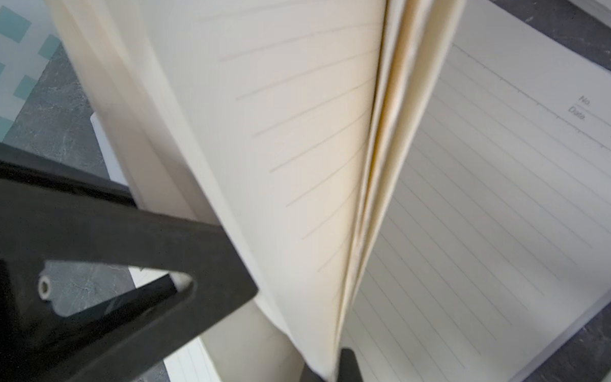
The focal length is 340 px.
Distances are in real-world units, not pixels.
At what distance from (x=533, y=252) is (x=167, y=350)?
0.454 feet

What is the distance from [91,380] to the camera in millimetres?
77

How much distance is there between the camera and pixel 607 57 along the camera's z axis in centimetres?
14.0

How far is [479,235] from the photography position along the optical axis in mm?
149

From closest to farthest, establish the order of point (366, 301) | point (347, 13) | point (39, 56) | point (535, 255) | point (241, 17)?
point (241, 17) → point (347, 13) → point (535, 255) → point (366, 301) → point (39, 56)

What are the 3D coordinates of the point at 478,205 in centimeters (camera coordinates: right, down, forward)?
(8.0, 0.6, 15.2)

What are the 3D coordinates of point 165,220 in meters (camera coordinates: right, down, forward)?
(-0.031, 0.006, 0.079)

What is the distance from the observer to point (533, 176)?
143mm

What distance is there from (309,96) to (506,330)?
0.397 ft

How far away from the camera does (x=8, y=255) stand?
6.3 cm

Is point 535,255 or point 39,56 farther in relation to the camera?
point 39,56

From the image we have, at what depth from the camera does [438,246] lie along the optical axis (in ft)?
0.513

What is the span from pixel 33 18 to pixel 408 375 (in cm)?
57.5

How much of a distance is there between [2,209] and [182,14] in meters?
0.044

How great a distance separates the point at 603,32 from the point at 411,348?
6.23 inches

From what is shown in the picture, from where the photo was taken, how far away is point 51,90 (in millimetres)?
428

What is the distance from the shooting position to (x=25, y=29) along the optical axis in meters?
0.463

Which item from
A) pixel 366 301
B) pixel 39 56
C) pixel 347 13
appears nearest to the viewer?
pixel 347 13

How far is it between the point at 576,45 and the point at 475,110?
0.051 metres

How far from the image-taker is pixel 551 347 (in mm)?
125

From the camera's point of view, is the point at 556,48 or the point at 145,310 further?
the point at 556,48

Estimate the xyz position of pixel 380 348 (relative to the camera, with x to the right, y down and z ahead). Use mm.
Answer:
(36, 68, 158)
